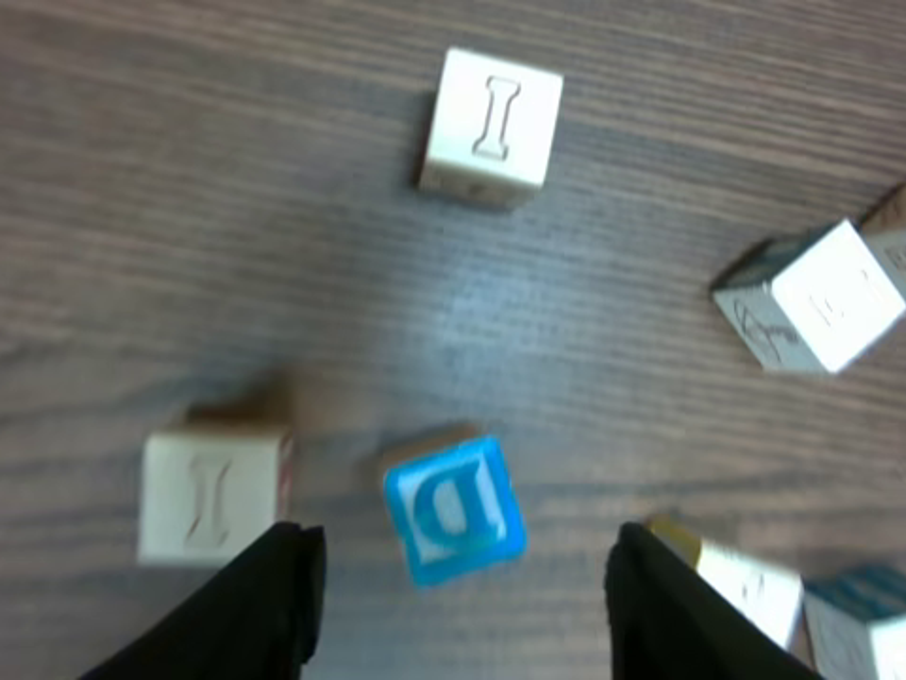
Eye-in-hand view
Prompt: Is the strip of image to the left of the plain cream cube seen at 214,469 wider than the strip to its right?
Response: no

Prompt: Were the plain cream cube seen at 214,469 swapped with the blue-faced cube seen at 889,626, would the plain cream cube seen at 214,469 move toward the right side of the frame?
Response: yes

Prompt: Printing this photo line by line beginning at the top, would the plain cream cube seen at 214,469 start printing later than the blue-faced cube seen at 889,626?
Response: no

